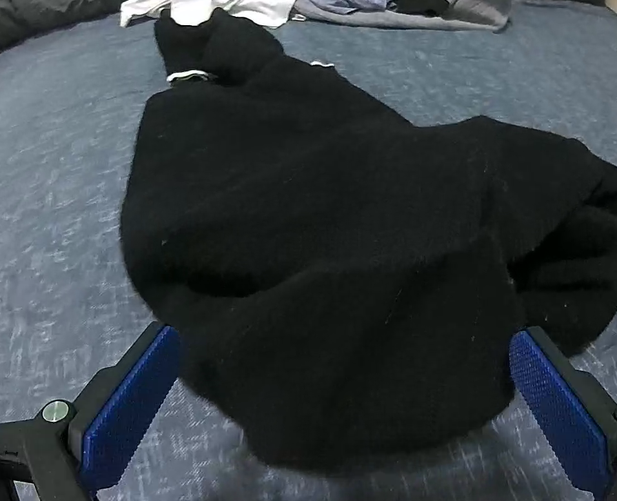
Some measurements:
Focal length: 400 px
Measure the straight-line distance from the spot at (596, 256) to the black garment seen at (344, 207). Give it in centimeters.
Approximately 15.7 centimeters.
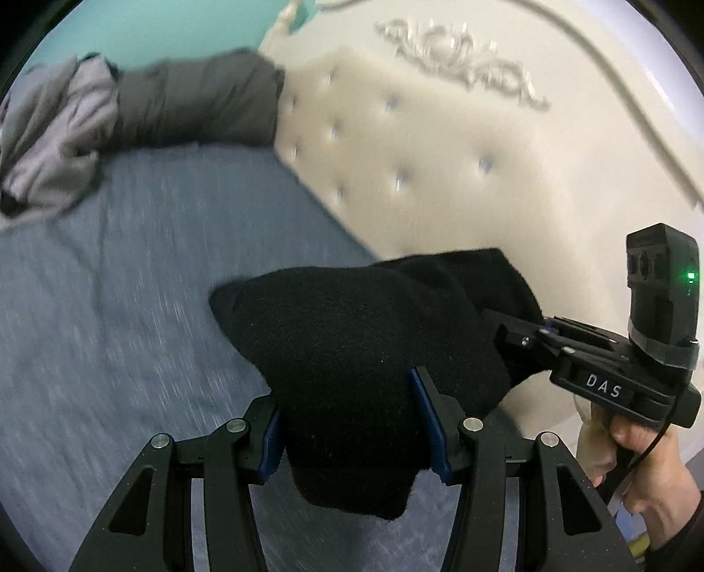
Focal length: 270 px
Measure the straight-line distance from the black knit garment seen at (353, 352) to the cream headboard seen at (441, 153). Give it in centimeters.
Approximately 34.8 centimeters.
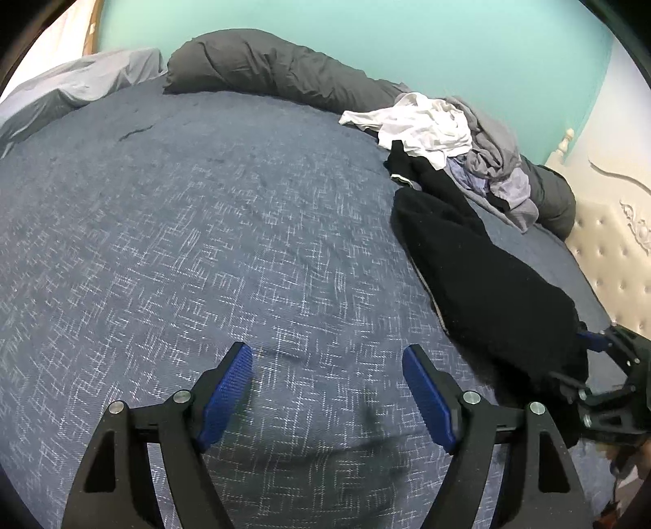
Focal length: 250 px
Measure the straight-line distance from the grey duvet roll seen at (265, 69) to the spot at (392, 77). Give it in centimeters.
Approximately 59.0 centimeters.
